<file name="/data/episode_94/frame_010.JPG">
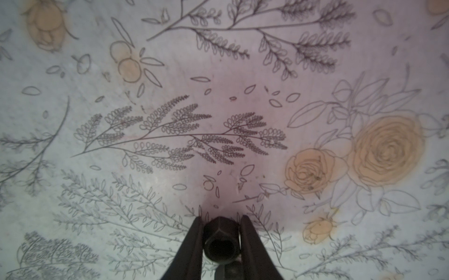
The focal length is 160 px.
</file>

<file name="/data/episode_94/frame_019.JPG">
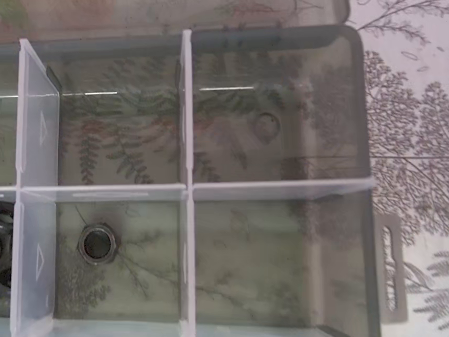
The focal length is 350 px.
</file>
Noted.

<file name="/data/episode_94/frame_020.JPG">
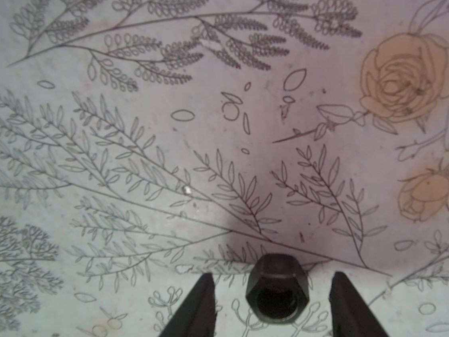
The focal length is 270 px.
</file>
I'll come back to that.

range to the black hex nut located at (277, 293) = 103 millimetres
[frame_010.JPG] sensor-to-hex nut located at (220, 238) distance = 89 millimetres
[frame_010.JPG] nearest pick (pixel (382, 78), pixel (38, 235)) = pixel (382, 78)
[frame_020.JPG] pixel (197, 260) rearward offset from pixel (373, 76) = 40 millimetres
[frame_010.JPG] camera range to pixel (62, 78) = 75 millimetres
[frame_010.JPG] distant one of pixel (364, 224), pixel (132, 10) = pixel (364, 224)
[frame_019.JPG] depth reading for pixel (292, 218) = 209 millimetres
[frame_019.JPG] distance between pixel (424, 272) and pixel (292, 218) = 71 millimetres
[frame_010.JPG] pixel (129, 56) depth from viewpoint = 73 millimetres
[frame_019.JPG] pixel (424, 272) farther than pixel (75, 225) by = 32 millimetres
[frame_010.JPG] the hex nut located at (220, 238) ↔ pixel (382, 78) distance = 112 millimetres
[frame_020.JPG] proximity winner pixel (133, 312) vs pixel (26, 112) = pixel (26, 112)
